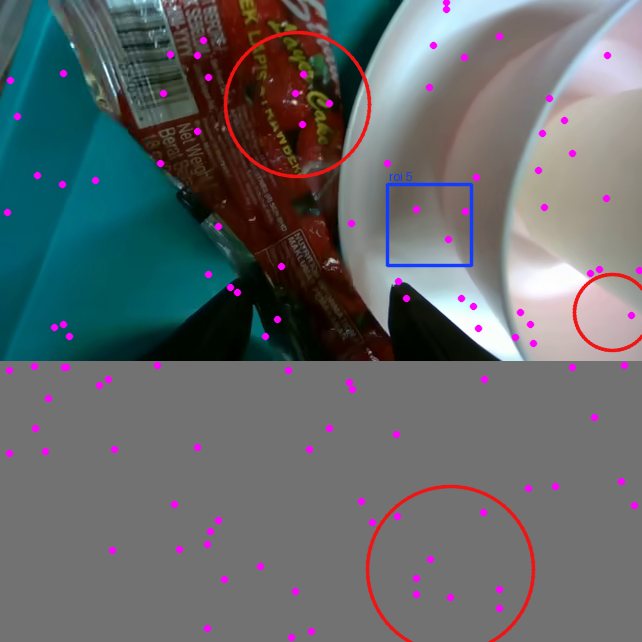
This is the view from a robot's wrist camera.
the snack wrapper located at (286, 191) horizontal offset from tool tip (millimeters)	left 9
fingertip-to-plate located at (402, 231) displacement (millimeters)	right 29, up 7, forward 23
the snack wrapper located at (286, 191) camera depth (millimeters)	91
